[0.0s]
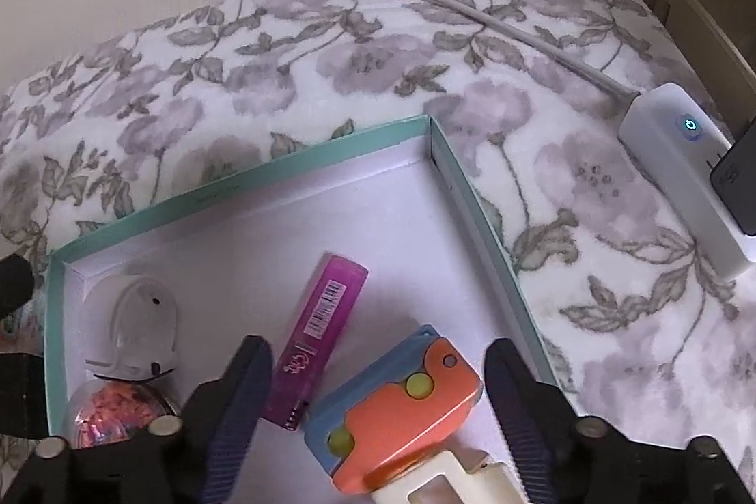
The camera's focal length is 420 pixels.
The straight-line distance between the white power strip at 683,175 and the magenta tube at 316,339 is 8.1 inches.
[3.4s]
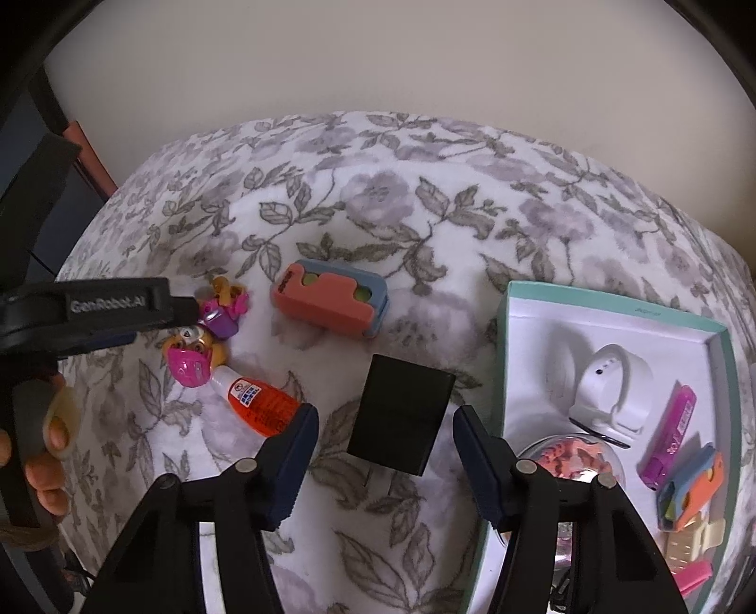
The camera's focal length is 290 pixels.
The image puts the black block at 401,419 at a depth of 5.1 inches.
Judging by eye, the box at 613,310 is 5.7 inches from the camera.
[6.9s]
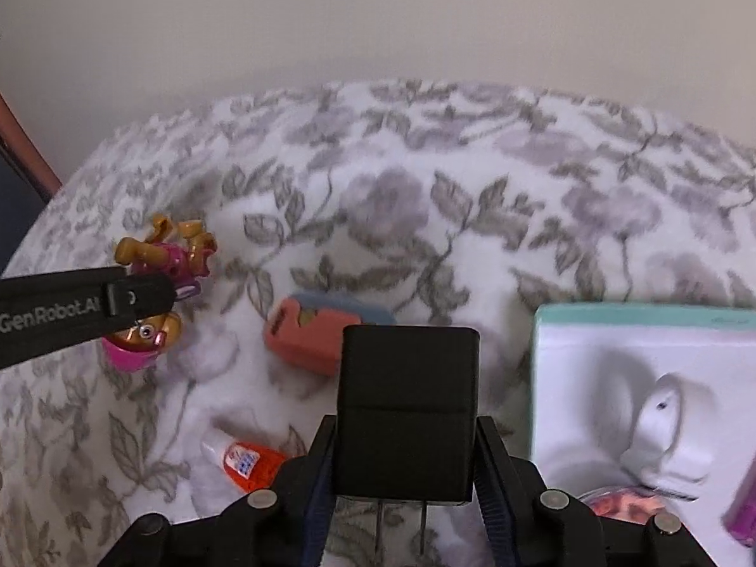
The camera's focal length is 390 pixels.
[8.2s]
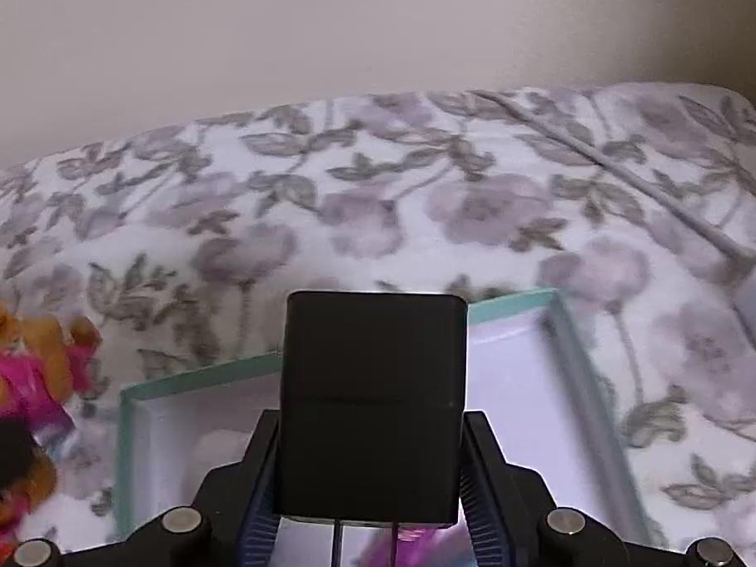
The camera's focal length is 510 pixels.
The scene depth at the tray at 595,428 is 8.5 inches.
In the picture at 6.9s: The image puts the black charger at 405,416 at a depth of 4.1 inches.
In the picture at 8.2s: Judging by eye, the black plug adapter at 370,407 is 4.1 inches from the camera.
